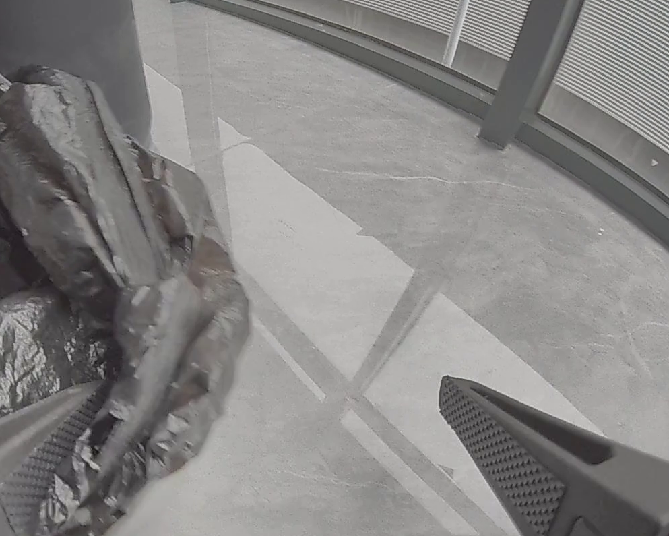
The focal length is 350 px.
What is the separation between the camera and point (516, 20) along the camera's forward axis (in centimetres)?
60.4

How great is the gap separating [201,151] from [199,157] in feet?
0.059

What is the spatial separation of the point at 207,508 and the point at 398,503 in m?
0.171

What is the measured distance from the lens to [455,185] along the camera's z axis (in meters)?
0.586

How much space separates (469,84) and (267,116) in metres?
0.507

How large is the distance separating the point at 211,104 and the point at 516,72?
24.68 inches

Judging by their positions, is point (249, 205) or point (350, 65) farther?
point (350, 65)

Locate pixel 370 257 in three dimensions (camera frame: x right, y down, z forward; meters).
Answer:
(0.048, -0.014, 0.465)

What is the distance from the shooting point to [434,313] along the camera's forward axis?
0.429 meters

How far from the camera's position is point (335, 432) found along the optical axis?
33.2 centimetres

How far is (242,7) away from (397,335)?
49.82 inches

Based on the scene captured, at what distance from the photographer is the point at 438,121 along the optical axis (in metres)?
0.721

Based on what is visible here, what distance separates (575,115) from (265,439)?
828 millimetres

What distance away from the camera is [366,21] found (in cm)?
85.5

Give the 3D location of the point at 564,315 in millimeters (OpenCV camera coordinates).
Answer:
(319, 73, 452)

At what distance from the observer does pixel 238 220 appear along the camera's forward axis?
0.470 meters

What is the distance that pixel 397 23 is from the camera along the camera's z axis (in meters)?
0.800

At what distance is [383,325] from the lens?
0.409 meters

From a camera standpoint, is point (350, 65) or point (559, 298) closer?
point (559, 298)

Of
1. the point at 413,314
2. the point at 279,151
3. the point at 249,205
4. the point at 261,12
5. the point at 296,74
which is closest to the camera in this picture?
the point at 413,314

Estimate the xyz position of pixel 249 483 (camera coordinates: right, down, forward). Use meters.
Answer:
(-0.069, 0.199, 0.291)

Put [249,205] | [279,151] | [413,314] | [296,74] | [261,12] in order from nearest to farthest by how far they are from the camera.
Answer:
[413,314] < [249,205] < [279,151] < [296,74] < [261,12]

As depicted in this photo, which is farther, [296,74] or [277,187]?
[296,74]
